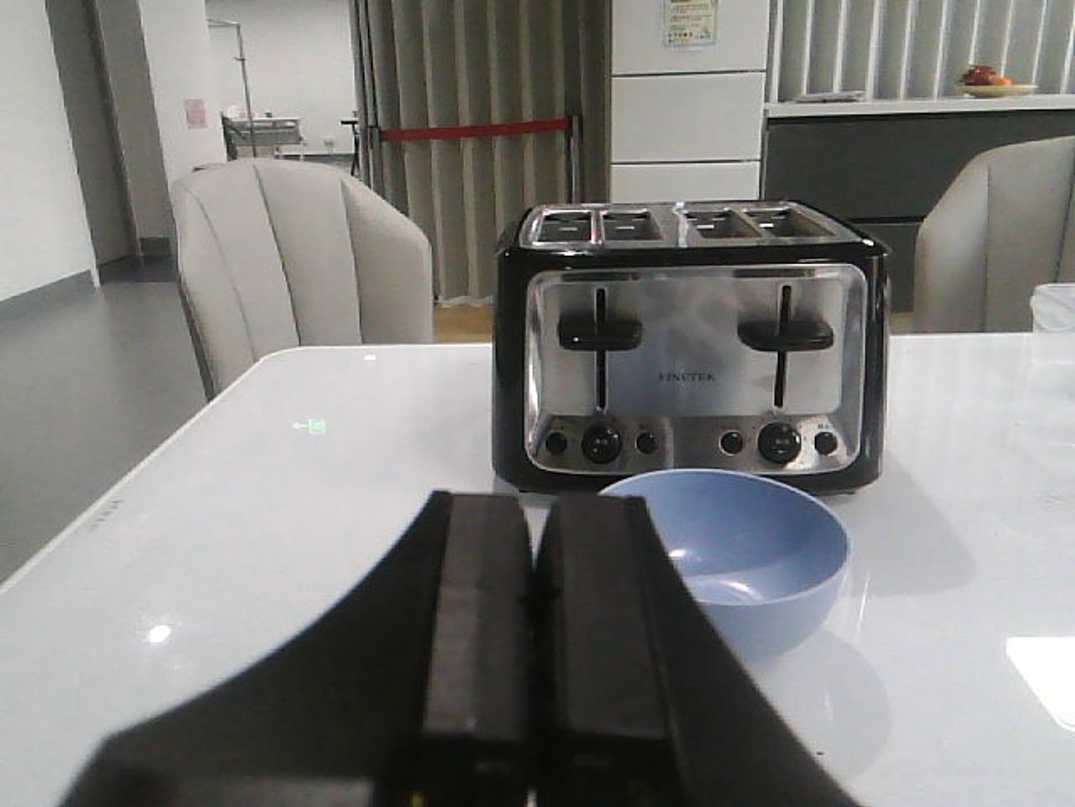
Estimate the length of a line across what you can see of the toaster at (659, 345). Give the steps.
Actual span ≈ 24.8 cm
Edges: (495, 345), (886, 347)
Apparent span = √((886 − 495)² + (347 − 345)²) = 391 px
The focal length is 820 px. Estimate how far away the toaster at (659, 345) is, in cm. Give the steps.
Depth = focal length × actual span ÷ apparent span = 820 × 24.8 ÷ 391 = 52.0 cm
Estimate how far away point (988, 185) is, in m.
1.598
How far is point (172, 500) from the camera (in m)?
0.594
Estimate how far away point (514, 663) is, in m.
0.080
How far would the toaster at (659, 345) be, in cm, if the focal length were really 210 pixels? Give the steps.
Depth = focal length × actual span ÷ apparent span = 210 × 24.8 ÷ 391 = 13.3 cm
